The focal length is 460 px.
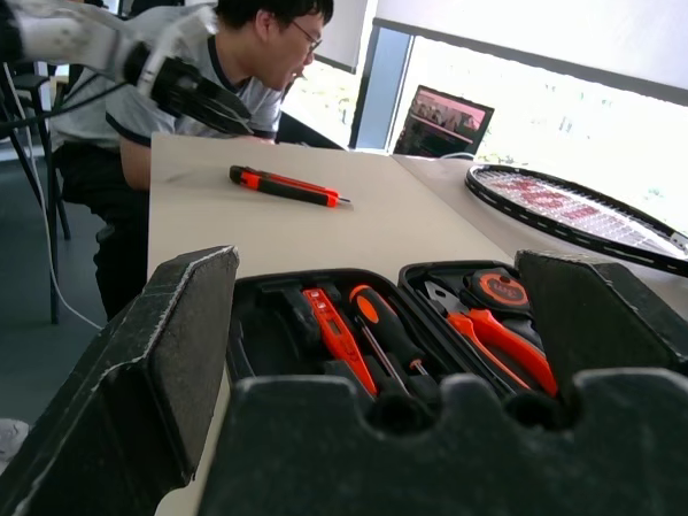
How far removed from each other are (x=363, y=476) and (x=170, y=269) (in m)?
0.049

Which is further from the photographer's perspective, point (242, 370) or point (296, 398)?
point (242, 370)

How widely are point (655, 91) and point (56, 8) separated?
969 mm

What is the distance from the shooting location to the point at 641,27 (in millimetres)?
861

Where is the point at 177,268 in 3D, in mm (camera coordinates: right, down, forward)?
(-28, 2, 77)

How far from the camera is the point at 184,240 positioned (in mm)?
405

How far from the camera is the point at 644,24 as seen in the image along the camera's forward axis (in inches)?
33.55

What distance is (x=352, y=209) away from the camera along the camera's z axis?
53.5 cm

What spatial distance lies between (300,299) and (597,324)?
26.0cm

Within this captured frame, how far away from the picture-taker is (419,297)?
1.138ft

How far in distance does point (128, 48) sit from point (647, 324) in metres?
0.538

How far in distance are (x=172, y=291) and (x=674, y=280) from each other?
0.609 metres

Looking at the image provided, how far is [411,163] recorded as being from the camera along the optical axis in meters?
0.806

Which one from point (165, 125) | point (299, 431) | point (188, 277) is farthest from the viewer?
point (165, 125)

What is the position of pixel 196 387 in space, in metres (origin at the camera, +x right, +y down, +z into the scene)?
(-0.023, 0.020, 0.072)

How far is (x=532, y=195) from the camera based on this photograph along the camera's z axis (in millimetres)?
667

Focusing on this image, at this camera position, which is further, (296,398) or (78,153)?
(78,153)

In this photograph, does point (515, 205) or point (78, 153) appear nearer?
point (515, 205)

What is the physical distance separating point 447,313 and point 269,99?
0.747 m

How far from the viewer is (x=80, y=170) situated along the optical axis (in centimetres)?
100.3

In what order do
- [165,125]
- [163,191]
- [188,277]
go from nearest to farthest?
[188,277], [163,191], [165,125]

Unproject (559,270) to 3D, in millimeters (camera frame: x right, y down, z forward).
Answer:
(41, 2, 86)

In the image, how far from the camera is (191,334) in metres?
0.071
